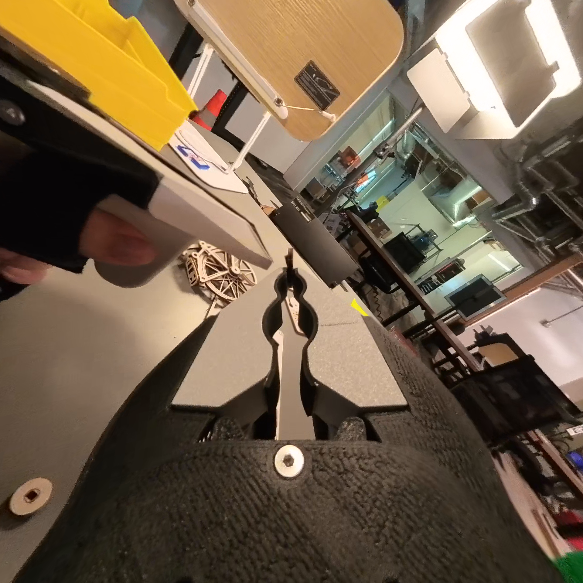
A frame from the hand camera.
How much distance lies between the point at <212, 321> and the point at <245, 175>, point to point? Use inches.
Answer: I get 24.0in.
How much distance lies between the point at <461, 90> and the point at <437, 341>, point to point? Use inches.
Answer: I get 81.5in.
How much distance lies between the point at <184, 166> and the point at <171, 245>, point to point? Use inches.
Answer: I get 14.1in.
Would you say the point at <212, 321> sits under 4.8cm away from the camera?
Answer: no
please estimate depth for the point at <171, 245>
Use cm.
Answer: The point at <171, 245> sits about 10.9cm away.
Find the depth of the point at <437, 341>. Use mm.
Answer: Approximately 2201mm.
